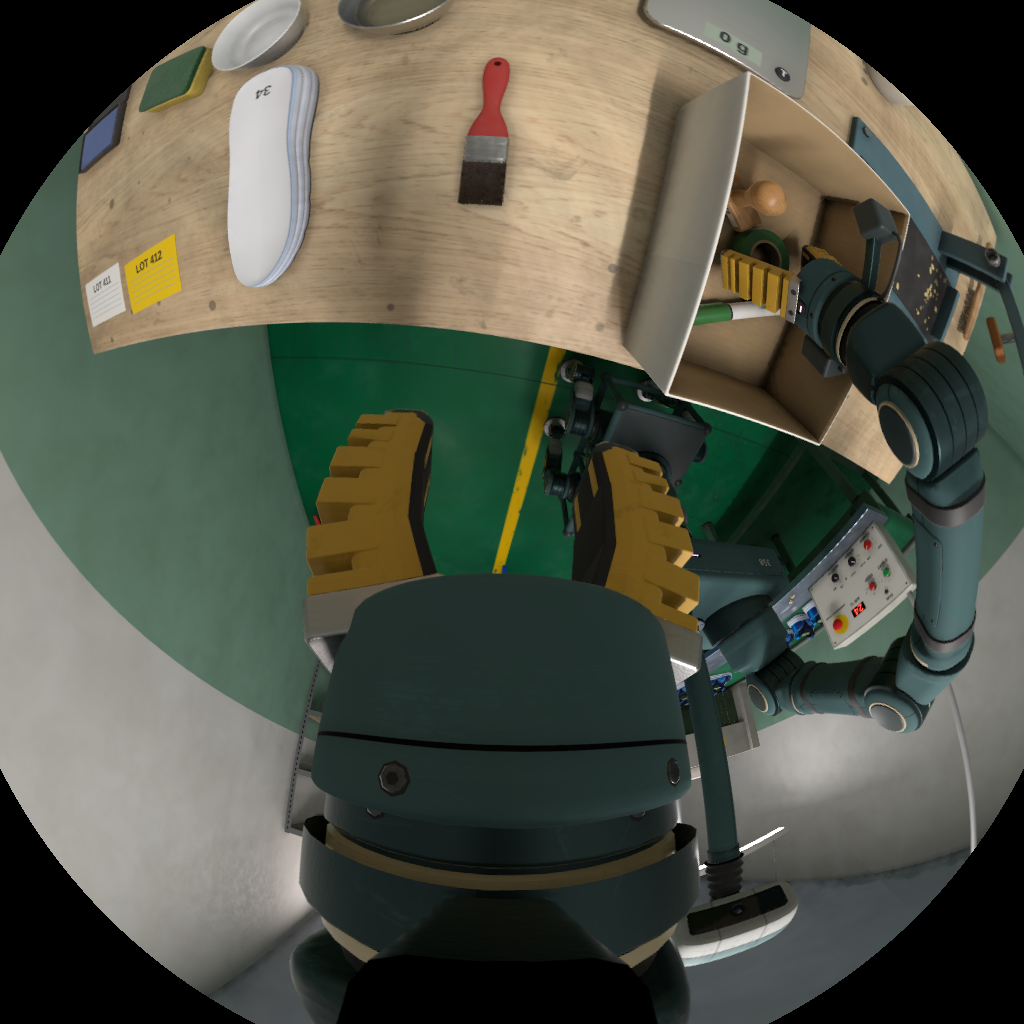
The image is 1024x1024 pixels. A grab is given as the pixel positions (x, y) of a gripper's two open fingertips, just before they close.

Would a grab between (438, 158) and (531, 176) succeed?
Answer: Yes

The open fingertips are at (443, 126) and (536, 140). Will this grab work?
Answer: Yes

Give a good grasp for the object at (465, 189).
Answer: [[453, 127], [523, 128]]

